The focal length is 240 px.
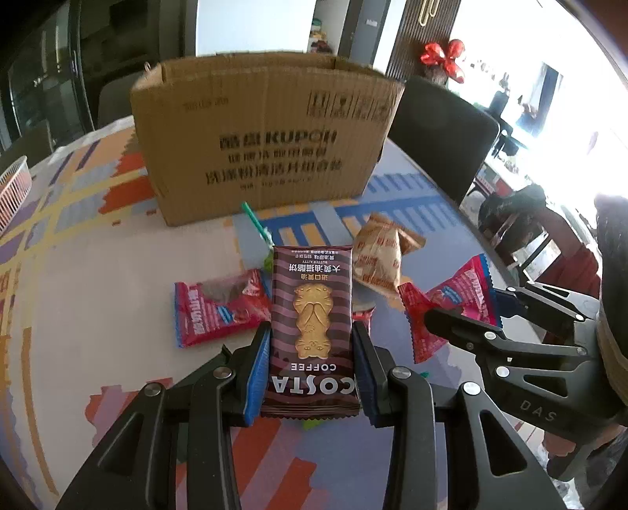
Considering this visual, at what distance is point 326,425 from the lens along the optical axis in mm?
147

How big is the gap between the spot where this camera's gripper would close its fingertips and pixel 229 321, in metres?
0.069

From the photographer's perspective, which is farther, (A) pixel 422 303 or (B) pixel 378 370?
(A) pixel 422 303

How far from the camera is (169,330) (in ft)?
0.547

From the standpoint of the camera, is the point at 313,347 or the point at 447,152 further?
the point at 447,152

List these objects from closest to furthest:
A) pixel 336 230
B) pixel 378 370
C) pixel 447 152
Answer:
pixel 378 370 → pixel 336 230 → pixel 447 152

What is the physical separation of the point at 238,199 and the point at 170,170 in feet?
0.250

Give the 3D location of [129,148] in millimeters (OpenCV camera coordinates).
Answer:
(-331, -216, 307)

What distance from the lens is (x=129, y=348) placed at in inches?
5.88

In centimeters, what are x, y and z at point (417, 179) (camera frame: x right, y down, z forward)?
(17.1, -14.1, 34.2)

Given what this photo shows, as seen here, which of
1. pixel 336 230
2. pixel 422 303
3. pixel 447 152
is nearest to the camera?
pixel 422 303

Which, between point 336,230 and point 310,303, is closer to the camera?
point 310,303

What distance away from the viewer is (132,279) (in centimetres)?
18.3

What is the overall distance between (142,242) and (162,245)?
0.091 ft

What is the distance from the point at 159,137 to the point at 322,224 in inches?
7.06

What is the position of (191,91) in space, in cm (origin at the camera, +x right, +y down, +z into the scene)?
(-8.2, -12.0, 11.8)

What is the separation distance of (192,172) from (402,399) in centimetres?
21.2

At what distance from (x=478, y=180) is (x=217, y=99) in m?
2.144

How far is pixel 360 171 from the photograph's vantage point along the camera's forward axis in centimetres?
24.6

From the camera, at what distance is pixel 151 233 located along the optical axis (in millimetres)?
215

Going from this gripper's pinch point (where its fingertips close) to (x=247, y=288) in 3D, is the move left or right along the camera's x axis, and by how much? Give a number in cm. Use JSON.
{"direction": "left", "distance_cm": 5.0}

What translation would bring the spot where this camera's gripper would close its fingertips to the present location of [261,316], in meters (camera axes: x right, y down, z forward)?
(-0.036, 0.002, 0.043)

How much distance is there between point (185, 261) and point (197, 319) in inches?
2.77

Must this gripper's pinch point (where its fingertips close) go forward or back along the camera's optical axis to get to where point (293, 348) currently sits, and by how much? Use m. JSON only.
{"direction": "back", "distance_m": 0.023}

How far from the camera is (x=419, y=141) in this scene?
2.048 ft

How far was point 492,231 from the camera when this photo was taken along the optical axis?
443 mm

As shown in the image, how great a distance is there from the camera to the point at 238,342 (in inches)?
6.79
